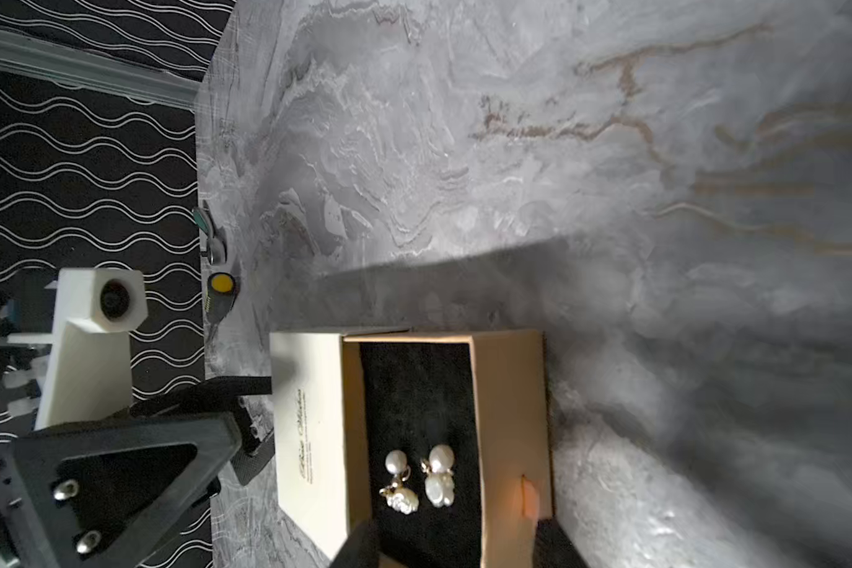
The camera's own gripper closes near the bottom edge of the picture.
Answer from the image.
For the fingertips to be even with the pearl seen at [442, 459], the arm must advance 3.8 centimetres.
